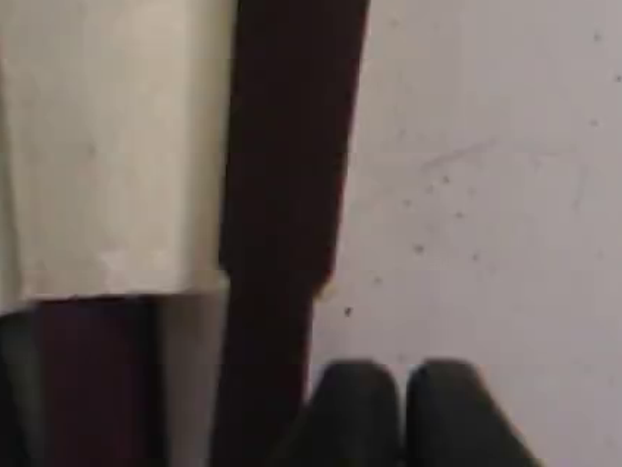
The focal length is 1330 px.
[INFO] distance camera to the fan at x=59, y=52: 6 inches
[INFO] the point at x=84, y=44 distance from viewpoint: 6 inches
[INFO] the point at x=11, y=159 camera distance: 6 inches
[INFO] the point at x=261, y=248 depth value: 6 inches
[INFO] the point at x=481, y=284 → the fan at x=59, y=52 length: 2 inches
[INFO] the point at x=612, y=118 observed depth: 6 inches
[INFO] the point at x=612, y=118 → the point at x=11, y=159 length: 3 inches
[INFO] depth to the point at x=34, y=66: 6 inches
